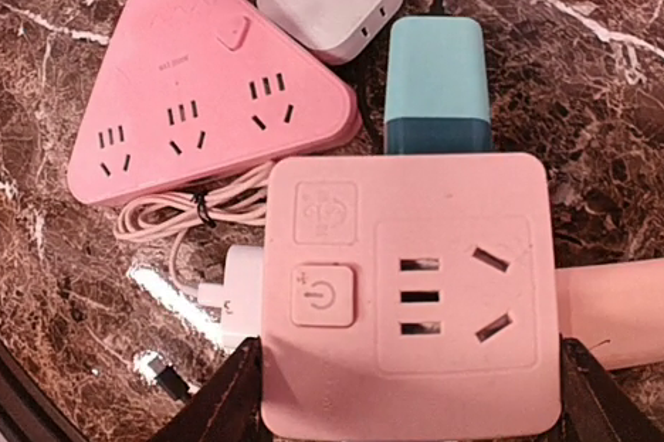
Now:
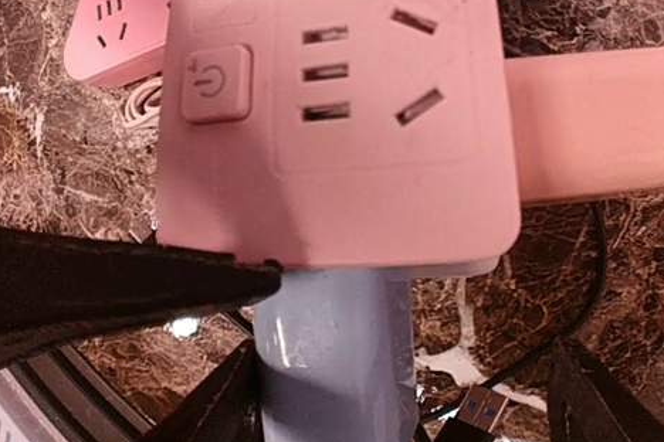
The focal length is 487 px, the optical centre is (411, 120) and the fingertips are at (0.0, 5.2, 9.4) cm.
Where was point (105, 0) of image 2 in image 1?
[107, 129]
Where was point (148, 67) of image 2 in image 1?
[150, 194]
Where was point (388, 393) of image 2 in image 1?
out of view
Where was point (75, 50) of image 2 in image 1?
[79, 174]
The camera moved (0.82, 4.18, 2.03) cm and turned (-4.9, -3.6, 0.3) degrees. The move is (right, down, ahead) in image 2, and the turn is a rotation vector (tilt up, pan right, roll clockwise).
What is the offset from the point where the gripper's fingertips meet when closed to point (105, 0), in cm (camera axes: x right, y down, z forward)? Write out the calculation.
In image 1: (107, 129)
Lens distortion: too large to triangulate
Depth ≈ 18.8 cm
Right of the camera ≈ -14.0 cm
Down from the camera ≈ -5.5 cm
Offset = (right, down, depth) - fingertips = (-14.0, -5.5, 18.8) - (0.0, 5.2, 9.4) = (-14.0, -10.7, 9.4) cm
Between the fingers? no
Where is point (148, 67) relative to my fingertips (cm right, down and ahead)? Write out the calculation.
In image 1: (150, 194)
Lens distortion: too large to triangulate
Depth ≈ 19.8 cm
Right of the camera ≈ -11.9 cm
Down from the camera ≈ -2.4 cm
Offset = (right, down, depth) - fingertips = (-11.9, -2.4, 19.8) - (0.0, 5.2, 9.4) = (-11.9, -7.6, 10.4) cm
Between the fingers? no
